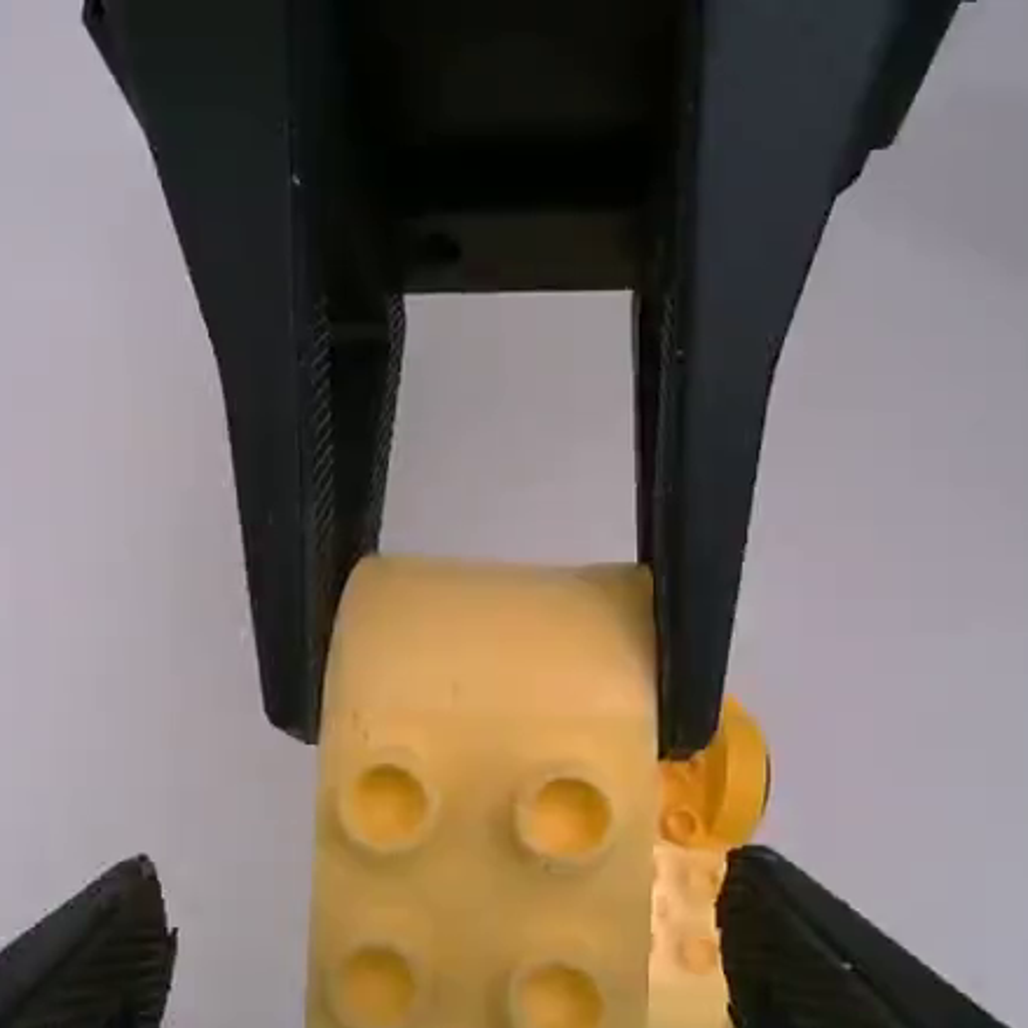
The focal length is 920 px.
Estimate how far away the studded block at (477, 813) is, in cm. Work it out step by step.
Real size ≈ 3.1 cm
Endpoints: (318, 806), (657, 822)
Size in pixels = sqrt((657 - 318)^2 + (822 - 806)^2) = 339 px
Distance from the camera = focal length * real size / size in pixels = 920 * 3.1 / 339 = 8.4 cm
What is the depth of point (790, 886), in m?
0.081
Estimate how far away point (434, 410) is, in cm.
31.1
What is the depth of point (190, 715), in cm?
26.6
